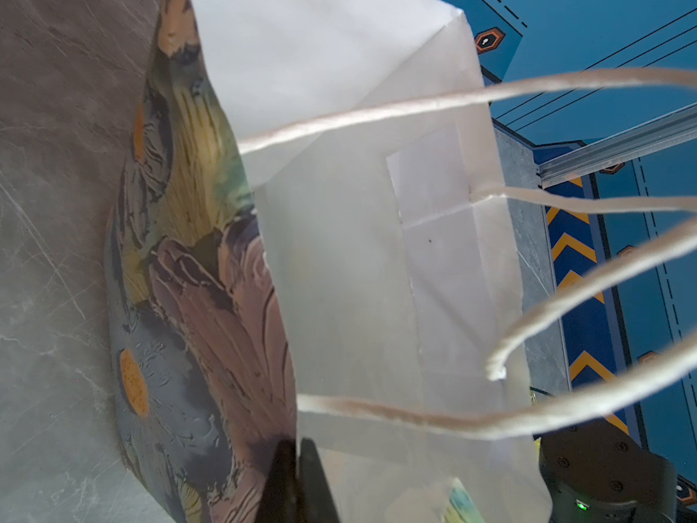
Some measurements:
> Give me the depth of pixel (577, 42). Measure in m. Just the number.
0.587
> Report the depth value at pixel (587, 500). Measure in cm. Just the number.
26.2
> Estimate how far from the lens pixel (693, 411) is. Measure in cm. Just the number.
73.8
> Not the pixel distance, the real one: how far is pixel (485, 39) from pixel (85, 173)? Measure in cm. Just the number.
56.9
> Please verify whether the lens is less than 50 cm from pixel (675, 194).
Nope.
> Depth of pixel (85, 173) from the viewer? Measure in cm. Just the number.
27.6
